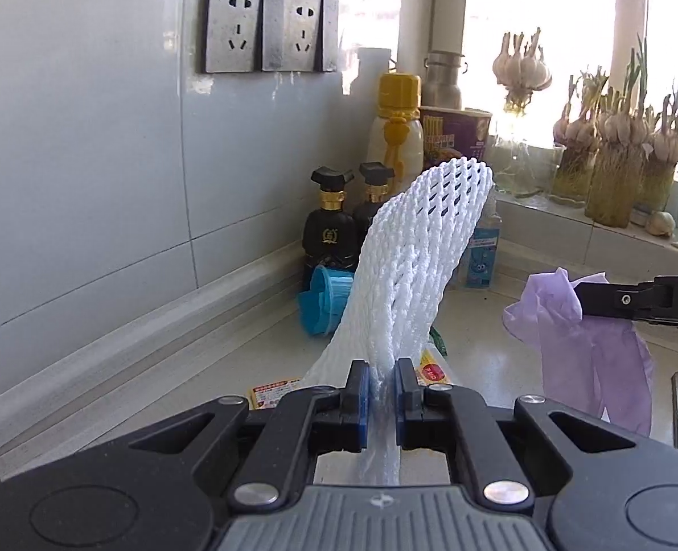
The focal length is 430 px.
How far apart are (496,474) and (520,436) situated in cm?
2.5

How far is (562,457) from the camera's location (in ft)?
0.20

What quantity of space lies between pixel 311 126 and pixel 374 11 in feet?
0.58

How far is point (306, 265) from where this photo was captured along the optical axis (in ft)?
1.46

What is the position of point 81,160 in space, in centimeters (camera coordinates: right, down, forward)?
(-18.0, -7.7, 24.4)

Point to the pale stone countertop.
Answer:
[498,340]

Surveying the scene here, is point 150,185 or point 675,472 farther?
point 150,185

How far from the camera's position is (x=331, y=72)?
41.2cm

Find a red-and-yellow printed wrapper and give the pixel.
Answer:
(435, 371)

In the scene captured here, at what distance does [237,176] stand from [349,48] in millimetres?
207

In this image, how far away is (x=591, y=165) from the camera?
0.45 meters

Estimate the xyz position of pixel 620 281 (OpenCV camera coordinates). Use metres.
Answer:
(0.334, 0.009, 0.422)

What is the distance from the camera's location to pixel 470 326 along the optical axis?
1.417 feet

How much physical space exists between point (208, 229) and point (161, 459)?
0.31 m

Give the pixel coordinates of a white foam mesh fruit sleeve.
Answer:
(413,278)

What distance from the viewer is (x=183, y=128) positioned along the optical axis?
0.31 metres

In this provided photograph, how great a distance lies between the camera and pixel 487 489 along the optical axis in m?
0.06

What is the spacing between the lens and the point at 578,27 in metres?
0.44

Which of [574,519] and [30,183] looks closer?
[574,519]

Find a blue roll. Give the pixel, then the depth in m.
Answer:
[321, 300], 0.373 m

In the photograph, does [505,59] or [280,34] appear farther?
[505,59]
